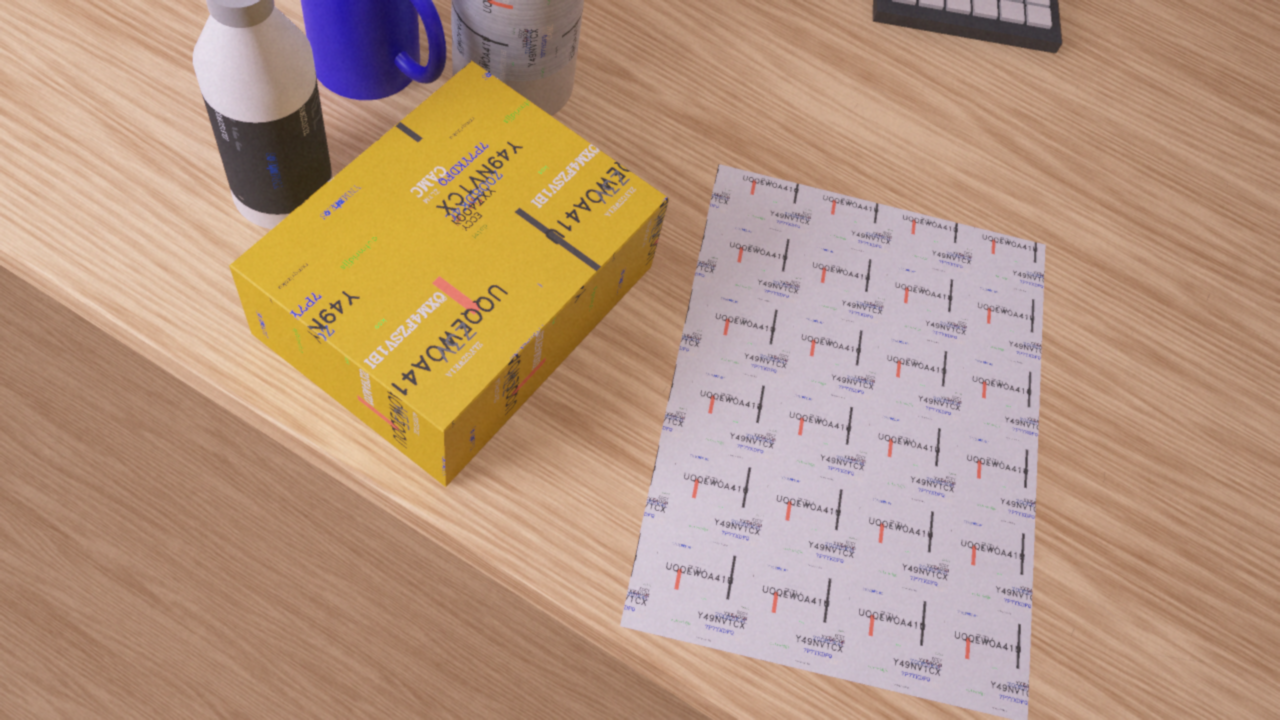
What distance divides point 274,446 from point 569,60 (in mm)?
972

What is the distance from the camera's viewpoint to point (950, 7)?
2.598 ft

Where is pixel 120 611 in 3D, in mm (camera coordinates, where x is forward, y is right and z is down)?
(1395, -619, 300)

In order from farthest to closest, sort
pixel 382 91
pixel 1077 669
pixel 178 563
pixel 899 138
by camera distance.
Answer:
pixel 178 563
pixel 899 138
pixel 382 91
pixel 1077 669

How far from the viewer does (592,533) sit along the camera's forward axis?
0.60 meters

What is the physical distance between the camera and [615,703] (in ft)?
4.66

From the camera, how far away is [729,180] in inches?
28.35

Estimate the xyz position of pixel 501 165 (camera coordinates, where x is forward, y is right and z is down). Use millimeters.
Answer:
(616, -73, -102)

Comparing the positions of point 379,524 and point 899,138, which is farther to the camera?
point 379,524

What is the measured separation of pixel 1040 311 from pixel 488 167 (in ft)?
1.12

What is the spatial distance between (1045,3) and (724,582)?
47.7 centimetres

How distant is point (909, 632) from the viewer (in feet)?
1.97

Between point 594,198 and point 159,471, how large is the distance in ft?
3.51

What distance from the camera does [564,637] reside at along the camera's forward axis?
1.45 m

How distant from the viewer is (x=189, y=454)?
1496 millimetres

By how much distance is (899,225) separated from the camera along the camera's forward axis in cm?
72.1

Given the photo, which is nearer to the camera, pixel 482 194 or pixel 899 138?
pixel 482 194
